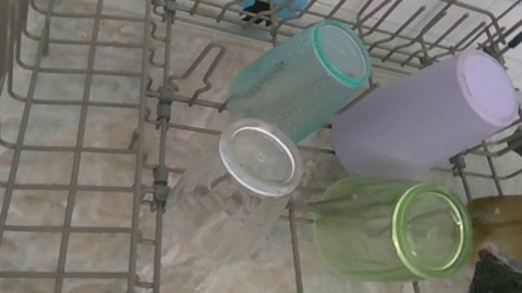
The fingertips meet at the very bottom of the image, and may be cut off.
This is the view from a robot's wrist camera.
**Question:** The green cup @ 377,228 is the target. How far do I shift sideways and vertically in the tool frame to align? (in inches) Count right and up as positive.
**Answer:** +3.8, -5.7

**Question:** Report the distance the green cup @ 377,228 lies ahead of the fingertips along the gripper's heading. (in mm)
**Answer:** 182

